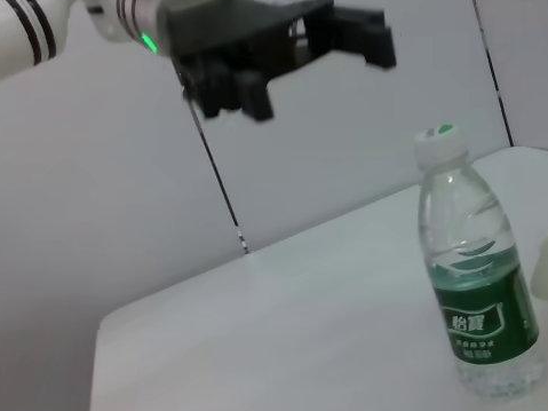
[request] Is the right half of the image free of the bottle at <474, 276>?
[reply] no
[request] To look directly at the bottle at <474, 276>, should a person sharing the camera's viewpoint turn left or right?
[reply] right
